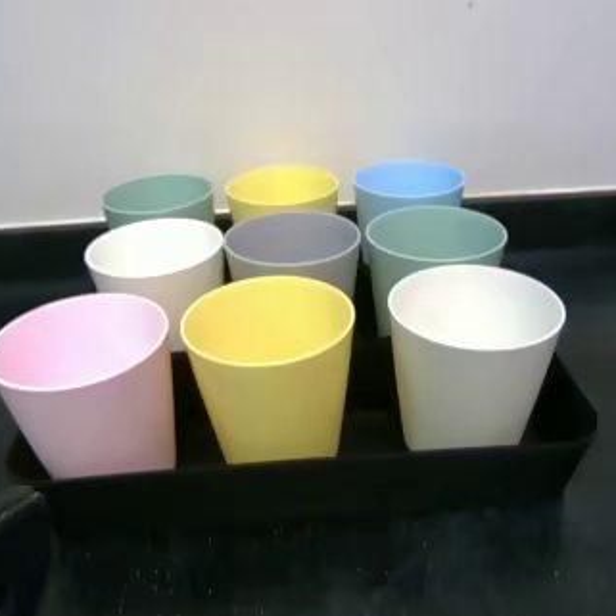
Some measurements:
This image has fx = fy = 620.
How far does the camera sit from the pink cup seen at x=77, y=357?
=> 0.286 m
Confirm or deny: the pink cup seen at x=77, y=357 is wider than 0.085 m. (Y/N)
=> N
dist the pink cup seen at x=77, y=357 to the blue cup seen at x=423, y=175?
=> 0.276 m
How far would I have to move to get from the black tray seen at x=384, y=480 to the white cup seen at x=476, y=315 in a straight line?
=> 0.091 m
